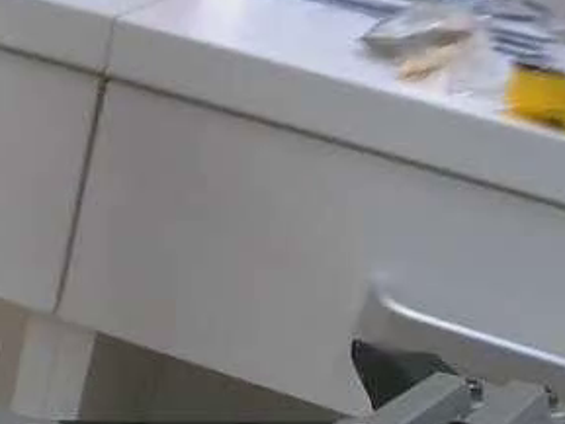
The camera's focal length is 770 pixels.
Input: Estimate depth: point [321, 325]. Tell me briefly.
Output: Point [321, 325] has a depth from the camera of 34.7 centimetres.
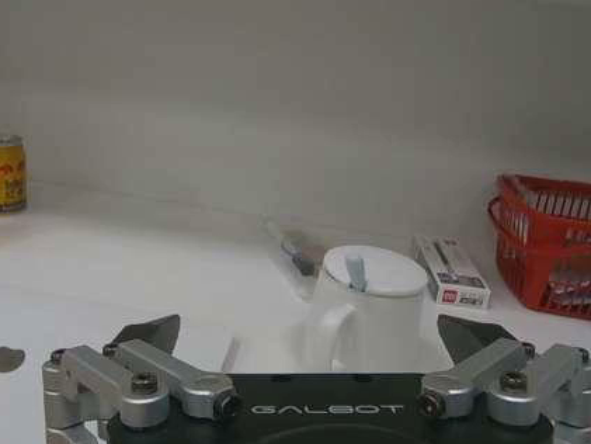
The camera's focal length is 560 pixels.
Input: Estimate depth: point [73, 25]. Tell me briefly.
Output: Point [73, 25] has a depth from the camera of 72.0 centimetres.
